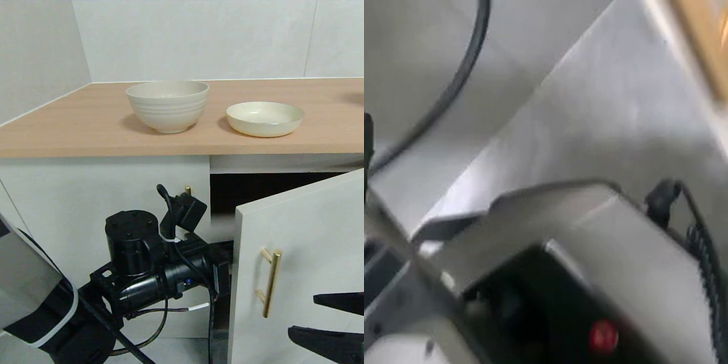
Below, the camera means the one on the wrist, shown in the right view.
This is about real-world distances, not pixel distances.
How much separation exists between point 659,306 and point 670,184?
0.470ft

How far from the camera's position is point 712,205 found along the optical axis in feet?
2.537

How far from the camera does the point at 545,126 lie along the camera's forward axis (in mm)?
951

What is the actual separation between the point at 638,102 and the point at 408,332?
579mm

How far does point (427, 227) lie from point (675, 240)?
1.156ft

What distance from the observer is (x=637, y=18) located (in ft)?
2.947

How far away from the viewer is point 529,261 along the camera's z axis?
2.086 feet

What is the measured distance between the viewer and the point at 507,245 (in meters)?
0.654

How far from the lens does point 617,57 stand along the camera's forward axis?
2.940 feet

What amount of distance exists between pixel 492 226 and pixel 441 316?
10.63 inches

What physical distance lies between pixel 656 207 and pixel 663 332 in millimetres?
139

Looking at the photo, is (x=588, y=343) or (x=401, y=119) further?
(x=401, y=119)

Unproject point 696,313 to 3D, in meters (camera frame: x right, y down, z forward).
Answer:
(0.145, 0.125, 0.519)

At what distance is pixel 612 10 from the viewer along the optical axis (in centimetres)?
92.0

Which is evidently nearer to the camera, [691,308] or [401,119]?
[691,308]

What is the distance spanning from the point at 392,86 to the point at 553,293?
16.21 inches

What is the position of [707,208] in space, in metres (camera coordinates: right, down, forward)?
(0.236, 0.037, 0.776)

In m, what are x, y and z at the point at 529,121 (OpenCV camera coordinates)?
(-0.032, -0.114, 0.971)

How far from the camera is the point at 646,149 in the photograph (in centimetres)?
84.1

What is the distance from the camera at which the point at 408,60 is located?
78.2cm

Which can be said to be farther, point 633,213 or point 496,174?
point 496,174
